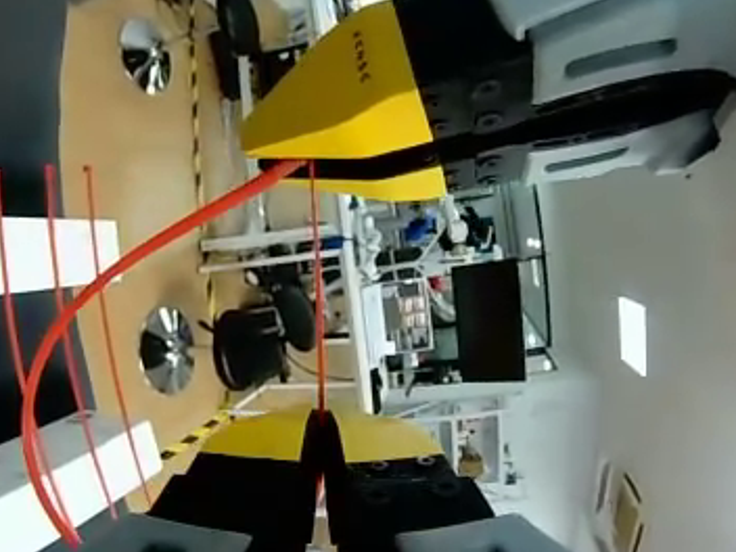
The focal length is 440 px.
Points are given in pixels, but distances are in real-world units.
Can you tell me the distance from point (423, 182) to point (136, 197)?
1.775 m

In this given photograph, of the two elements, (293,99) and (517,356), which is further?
(517,356)

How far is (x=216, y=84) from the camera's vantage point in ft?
7.421

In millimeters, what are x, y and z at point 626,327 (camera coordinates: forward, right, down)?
(3382, 2263, 511)

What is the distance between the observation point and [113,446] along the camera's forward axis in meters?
0.351

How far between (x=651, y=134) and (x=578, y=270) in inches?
202.55

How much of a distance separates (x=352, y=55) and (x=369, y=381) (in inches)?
75.73

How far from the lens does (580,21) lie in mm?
62

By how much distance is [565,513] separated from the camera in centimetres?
441.4

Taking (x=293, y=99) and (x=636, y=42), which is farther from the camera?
(x=293, y=99)

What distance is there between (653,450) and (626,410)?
27.17 inches

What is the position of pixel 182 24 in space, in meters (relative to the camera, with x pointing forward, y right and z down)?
(1.909, -0.968, -1.322)

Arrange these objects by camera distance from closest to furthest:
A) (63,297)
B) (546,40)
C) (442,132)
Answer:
(546,40) < (442,132) < (63,297)

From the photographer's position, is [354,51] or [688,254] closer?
[354,51]

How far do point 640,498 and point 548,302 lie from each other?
352.1 cm

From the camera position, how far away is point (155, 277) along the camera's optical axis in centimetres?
168.1

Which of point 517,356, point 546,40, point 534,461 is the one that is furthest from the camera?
point 534,461

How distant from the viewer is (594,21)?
2.43 inches

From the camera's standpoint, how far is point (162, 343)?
1646 millimetres

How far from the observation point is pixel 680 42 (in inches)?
2.57

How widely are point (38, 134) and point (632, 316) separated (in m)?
3.892

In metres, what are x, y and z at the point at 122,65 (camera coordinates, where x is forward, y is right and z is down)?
(1.480, -1.021, -0.860)

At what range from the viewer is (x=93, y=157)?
4.387ft
